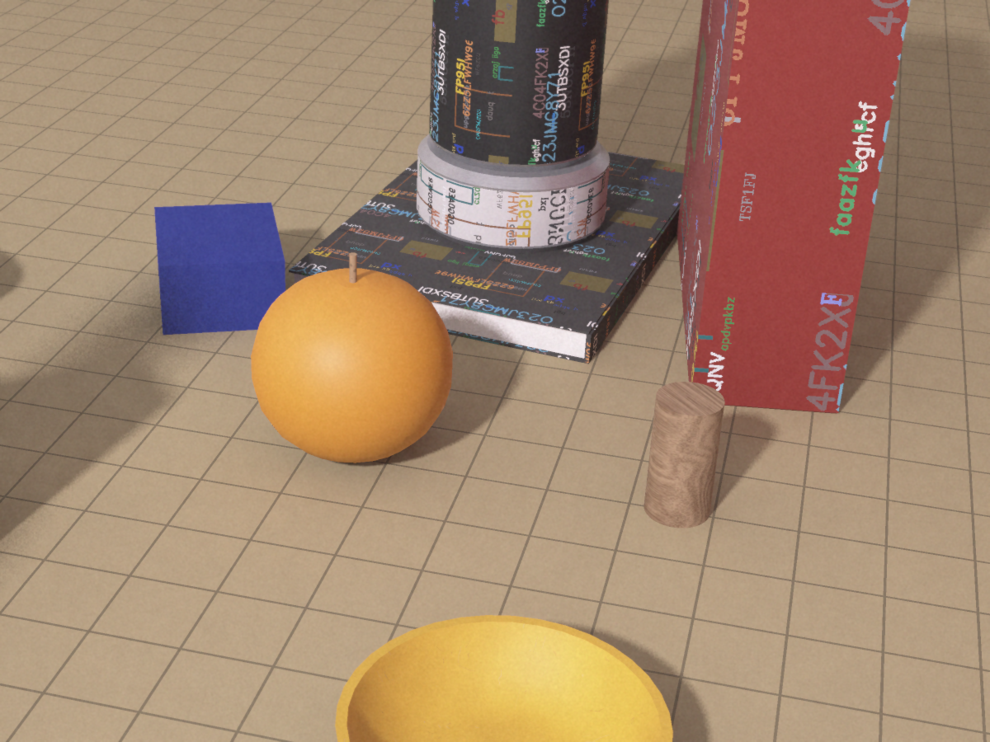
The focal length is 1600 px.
camera-nearest of the cylinder seen at (683, 453) and the block seen at (218, 266): the cylinder
measured depth of point (645, 154): 84.1 centimeters
measured depth of the can seen at (511, 202): 67.6 centimeters
point (902, 89) camera distance: 95.4 centimeters
sensor-to-point (403, 599) distance: 49.7 centimeters
